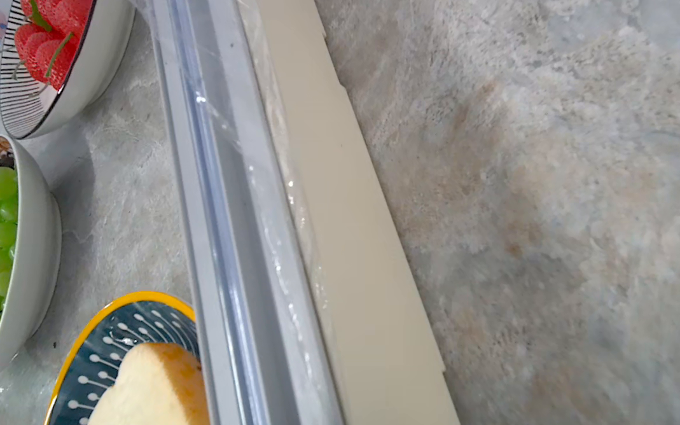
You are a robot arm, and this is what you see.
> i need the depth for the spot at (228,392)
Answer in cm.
11.0 centimeters
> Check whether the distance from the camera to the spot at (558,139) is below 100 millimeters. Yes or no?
no
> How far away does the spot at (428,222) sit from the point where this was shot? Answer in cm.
16.1 centimeters
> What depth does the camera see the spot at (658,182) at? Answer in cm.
11.6 centimeters
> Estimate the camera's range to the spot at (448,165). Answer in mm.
160 millimeters
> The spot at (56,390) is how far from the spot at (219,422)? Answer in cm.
19.7 centimeters
